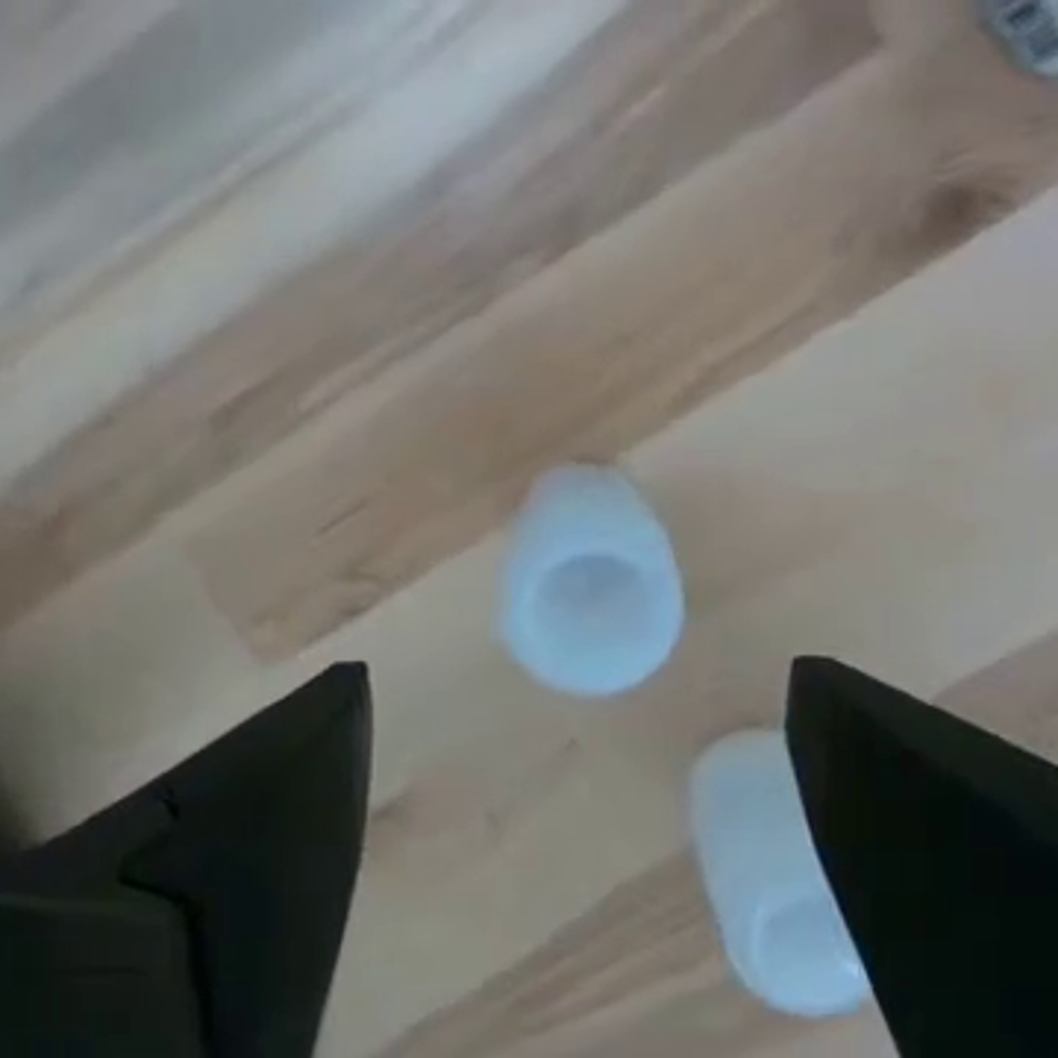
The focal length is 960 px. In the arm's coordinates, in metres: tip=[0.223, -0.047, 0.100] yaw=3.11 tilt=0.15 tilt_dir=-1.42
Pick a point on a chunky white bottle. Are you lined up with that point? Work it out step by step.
Chunky white bottle: at (589, 621)
Going straight down, the gripper lands at: (562, 595)
Error right in the image ≈ 0.005 m
Error up in the image ≈ -0.004 m
Image right, in the arm's axes = (cos(yaw), sin(yaw)) = (cos(3.11), sin(3.11)) = (-1.000, 0.032)
Image up, in the arm's axes = (-sin(yaw), cos(yaw)) = (-0.032, -1.000)
Move = error right × image right + error up × image up = 0.005 × (-1.000, 0.032) + (-0.004) × (-0.032, -1.000) = (-0.005, 0.004) m
New position = tip + move = (0.223, -0.047) + (-0.005, 0.004) = (0.218, -0.043) m
Length of the move = √((-0.005)² + 0.004²) = 0.006 m
Lined up (within 0.02 m)? 0.006 < 0.02, so yes
